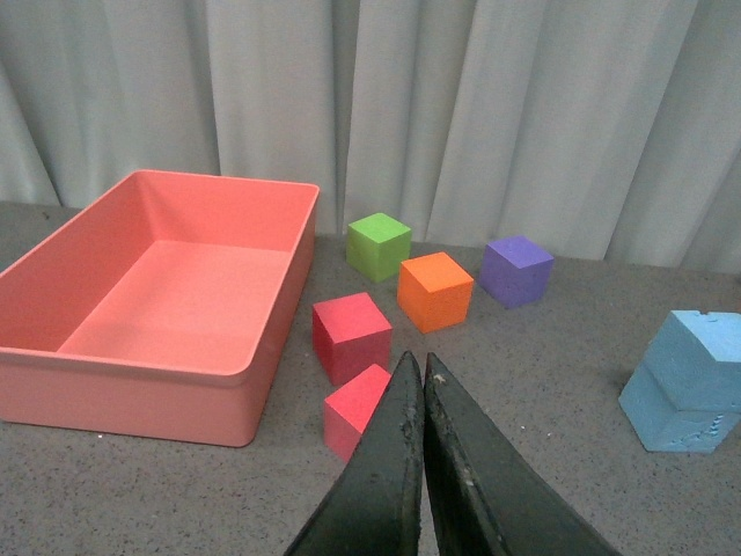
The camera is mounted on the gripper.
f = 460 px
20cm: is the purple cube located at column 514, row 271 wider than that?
No
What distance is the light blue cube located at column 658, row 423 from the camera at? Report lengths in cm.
39.7
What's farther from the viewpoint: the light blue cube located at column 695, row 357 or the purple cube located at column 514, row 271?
purple cube
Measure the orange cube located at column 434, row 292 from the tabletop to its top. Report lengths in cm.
6.3
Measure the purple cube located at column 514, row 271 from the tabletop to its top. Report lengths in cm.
6.3
